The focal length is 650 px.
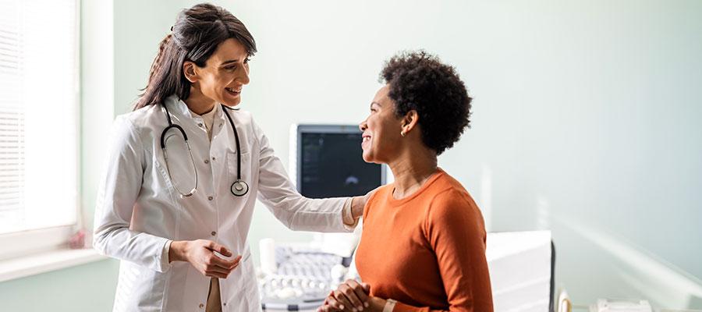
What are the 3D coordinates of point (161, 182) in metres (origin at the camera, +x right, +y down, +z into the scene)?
(-0.44, 0.06, 1.52)

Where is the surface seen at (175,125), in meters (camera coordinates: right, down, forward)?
(-0.42, -0.07, 1.55)

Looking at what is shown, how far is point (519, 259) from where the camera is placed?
2.36 meters

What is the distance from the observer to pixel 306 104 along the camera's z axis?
3.14 m

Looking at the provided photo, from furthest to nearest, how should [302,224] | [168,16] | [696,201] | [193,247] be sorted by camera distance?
[168,16] > [696,201] > [302,224] > [193,247]

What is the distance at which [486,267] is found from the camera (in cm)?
111

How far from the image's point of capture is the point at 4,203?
2.53m

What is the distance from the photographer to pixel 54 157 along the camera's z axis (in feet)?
9.03

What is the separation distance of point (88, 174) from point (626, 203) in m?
2.27

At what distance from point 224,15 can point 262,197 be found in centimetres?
51

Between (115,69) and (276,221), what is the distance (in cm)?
104

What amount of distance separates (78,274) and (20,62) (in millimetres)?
872

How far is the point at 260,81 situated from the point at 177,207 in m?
1.76

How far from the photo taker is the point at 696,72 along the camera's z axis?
2.52 meters

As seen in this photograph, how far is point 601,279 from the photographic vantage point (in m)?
2.64

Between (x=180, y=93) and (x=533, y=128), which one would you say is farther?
(x=533, y=128)

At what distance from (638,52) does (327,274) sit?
59.3 inches

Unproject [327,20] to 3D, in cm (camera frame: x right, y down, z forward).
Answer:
(-11, -64, 309)

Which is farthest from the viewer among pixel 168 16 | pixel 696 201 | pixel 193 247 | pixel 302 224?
pixel 168 16

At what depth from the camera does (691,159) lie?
8.29 ft

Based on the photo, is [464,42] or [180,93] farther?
[464,42]

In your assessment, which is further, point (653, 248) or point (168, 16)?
point (168, 16)

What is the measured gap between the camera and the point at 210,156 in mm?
1594
